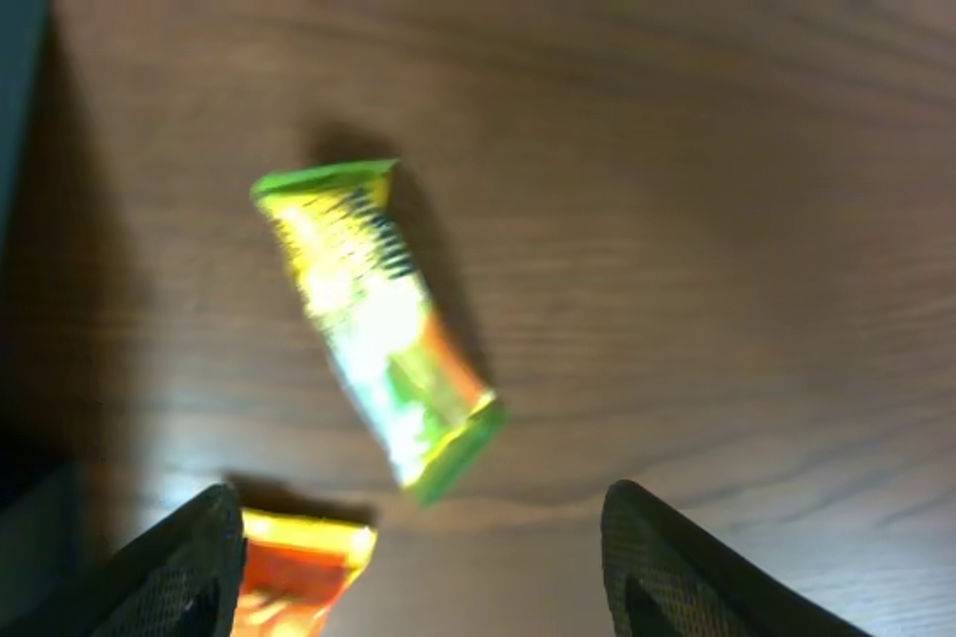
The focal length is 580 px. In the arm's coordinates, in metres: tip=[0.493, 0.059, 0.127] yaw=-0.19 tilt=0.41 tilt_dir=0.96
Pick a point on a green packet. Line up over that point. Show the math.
Green packet: at (377, 319)
Where the gripper would land: (354, 384)
Error right in the picture ≈ 0.005 m
Error up in the picture ≈ 0.028 m
Picture right, in the arm's axes = (cos(yaw), sin(yaw)) = (cos(-0.19), sin(-0.19)) = (0.982, -0.189)
Picture up, in the arm's axes = (-sin(yaw), cos(yaw)) = (0.189, 0.982)
Move = error right × picture right + error up × picture up = 0.005 × (0.982, -0.189) + 0.028 × (0.189, 0.982) = (0.010, 0.027) m
Goal = tip + move = (0.493, 0.059) + (0.010, 0.027) = (0.503, 0.086) m
Distance to move = √(0.010² + 0.027²) = 0.029 m
Lined up before moving (within 0.02 m)? 0.029 ≥ 0.02, so no
